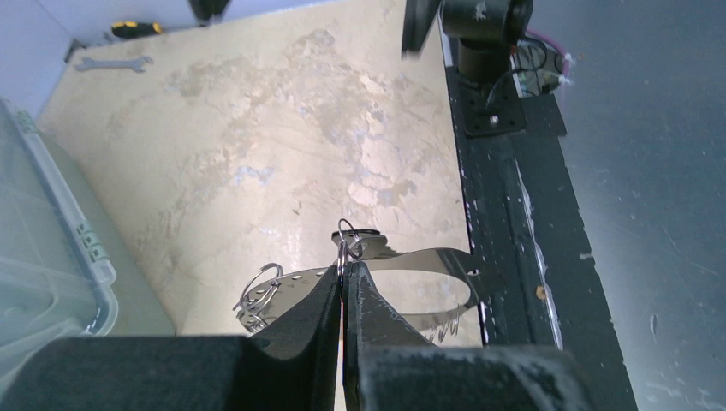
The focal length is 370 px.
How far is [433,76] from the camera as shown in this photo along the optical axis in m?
0.506

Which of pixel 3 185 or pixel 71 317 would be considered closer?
pixel 71 317

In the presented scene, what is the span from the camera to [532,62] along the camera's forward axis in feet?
1.543

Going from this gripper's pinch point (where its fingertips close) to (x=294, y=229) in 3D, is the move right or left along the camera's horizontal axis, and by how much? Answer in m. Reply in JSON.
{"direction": "left", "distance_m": 0.079}

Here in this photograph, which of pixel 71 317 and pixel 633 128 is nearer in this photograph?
pixel 71 317

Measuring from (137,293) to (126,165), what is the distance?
0.870 ft

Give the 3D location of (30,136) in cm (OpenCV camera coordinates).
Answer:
(-40.5, -8.6, 43.5)

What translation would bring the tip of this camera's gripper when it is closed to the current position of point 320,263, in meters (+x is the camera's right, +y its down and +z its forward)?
(-0.045, 0.036, 0.260)

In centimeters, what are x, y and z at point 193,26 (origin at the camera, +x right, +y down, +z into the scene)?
(-33.1, -34.2, 68.5)

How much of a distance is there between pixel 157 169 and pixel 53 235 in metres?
0.214

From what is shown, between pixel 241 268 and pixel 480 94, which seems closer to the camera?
pixel 241 268

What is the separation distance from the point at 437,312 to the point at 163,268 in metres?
0.329

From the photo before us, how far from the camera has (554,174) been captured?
1.303 ft

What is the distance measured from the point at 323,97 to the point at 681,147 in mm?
431

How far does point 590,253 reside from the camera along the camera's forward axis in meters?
0.351

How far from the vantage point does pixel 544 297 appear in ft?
1.122

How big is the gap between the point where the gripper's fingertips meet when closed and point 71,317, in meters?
0.266

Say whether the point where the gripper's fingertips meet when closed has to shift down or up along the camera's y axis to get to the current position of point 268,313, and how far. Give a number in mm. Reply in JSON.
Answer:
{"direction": "down", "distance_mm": 19}

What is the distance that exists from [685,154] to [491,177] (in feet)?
0.642

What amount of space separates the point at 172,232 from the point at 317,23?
0.404 metres

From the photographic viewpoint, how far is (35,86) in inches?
26.62

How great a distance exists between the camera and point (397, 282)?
381mm

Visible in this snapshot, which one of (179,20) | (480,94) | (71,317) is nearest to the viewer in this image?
(71,317)

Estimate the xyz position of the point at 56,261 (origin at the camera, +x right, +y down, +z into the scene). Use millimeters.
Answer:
(-258, 44, 301)

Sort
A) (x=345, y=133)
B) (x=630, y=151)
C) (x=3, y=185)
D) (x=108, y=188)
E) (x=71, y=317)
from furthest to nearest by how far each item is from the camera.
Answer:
(x=108, y=188) → (x=345, y=133) → (x=630, y=151) → (x=3, y=185) → (x=71, y=317)

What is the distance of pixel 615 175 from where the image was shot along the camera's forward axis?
1.254 feet

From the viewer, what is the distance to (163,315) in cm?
39.3
